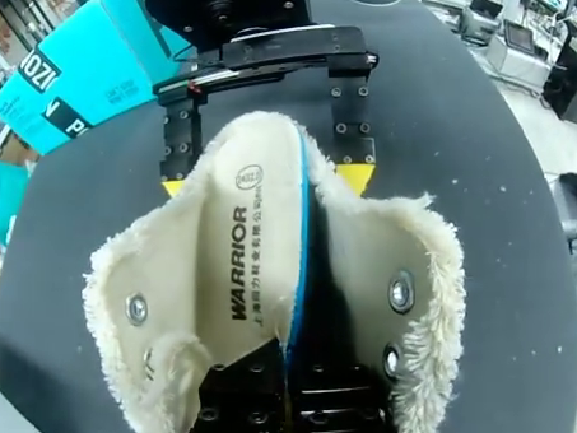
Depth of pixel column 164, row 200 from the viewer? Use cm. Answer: Around 19.6 centimeters
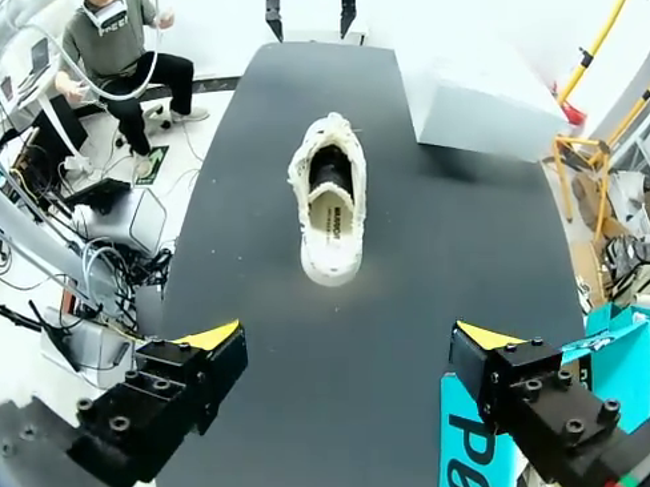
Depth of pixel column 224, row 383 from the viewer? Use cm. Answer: Around 8.5 centimeters
